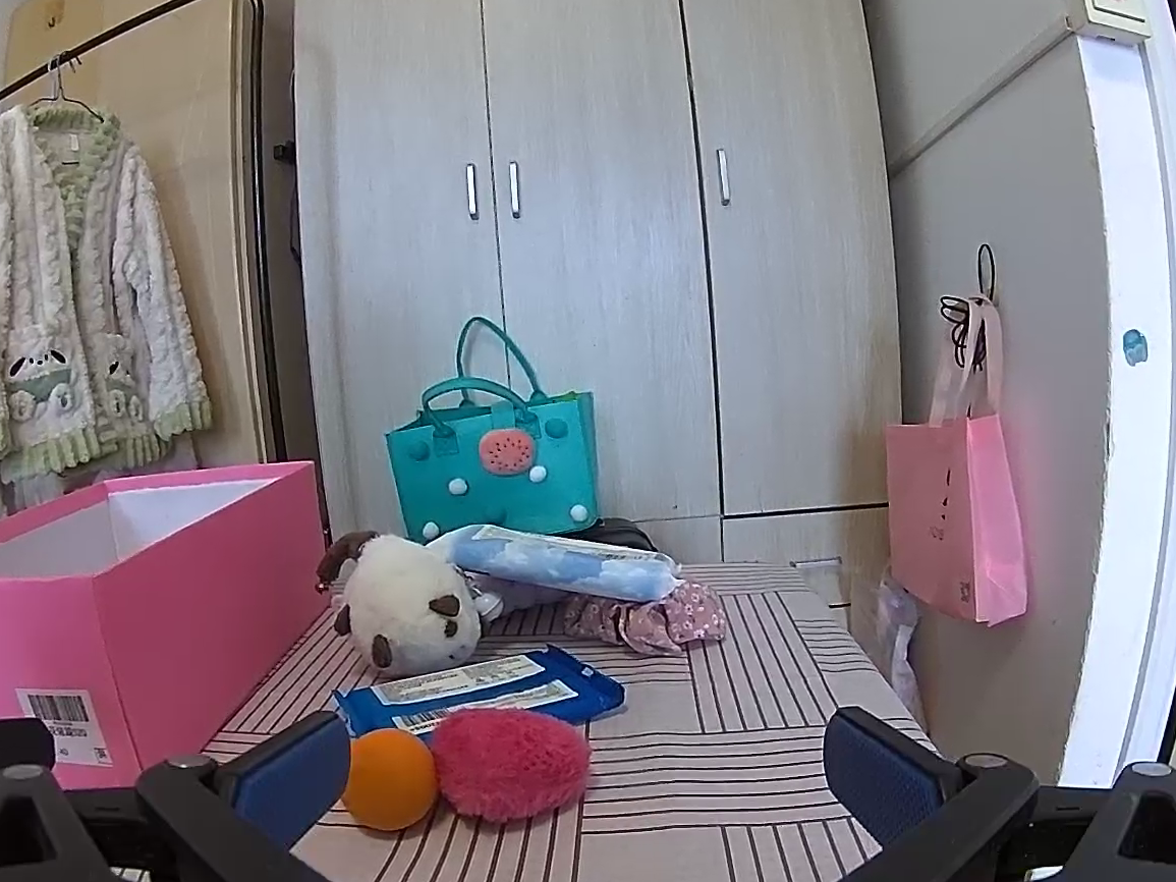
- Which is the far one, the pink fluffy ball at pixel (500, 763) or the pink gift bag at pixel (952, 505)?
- The pink gift bag
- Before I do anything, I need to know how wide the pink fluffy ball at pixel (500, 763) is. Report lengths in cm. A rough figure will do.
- 6cm
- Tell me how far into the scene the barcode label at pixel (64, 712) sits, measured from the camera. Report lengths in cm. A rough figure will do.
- 29cm
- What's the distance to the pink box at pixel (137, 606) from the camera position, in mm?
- 302mm
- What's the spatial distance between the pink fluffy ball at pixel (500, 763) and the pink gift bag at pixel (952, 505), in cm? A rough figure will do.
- 86cm
